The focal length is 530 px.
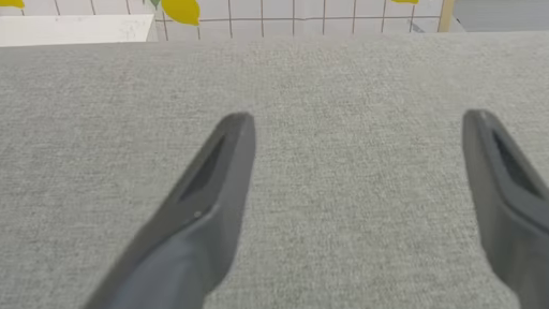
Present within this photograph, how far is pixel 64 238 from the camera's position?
180 millimetres

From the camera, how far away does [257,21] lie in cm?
82.1

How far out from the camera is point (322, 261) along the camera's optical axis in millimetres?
169

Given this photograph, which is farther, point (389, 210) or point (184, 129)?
point (184, 129)

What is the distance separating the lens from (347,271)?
0.542 feet

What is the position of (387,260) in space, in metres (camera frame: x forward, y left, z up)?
(0.168, -0.036, -0.033)

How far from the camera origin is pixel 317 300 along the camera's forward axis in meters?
0.158

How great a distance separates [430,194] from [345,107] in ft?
0.213

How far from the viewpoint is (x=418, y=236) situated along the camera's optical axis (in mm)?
175

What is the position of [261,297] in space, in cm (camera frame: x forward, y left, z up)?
(16.0, 0.4, -4.1)

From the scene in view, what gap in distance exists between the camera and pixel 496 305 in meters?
0.153

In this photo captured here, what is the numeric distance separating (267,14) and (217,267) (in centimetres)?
76.5

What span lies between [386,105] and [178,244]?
0.176 m

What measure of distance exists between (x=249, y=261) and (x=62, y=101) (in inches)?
5.19

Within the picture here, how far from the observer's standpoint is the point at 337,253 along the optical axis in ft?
0.559

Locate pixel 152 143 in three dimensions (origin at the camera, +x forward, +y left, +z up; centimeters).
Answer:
(21.9, 4.9, 0.5)

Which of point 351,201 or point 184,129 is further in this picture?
point 184,129

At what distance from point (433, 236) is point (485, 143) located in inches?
3.39

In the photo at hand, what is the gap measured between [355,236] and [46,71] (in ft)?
0.609

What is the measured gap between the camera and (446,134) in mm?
219
